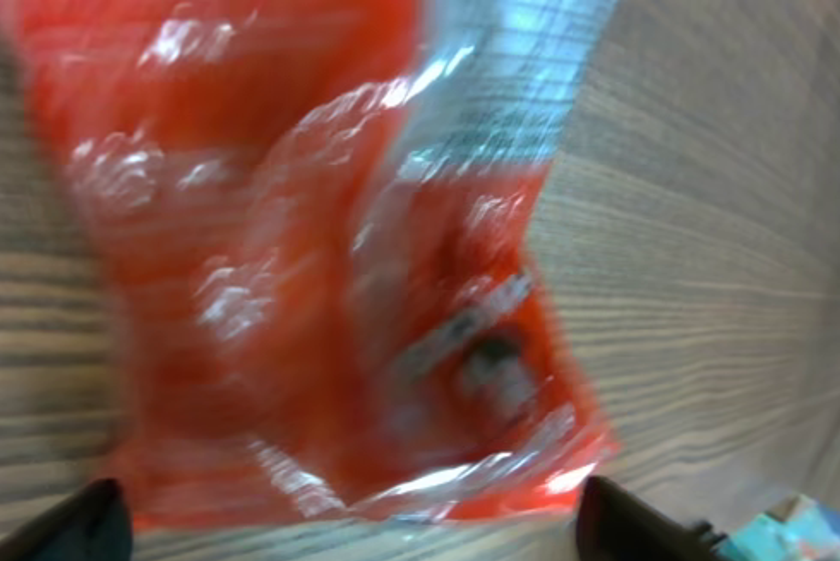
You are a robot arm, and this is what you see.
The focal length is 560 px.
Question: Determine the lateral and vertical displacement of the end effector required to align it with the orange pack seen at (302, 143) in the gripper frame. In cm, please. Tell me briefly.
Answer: Adjust 1.0 cm left and 5.3 cm up.

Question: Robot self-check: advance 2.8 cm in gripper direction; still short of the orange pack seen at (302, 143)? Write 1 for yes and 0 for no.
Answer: 1

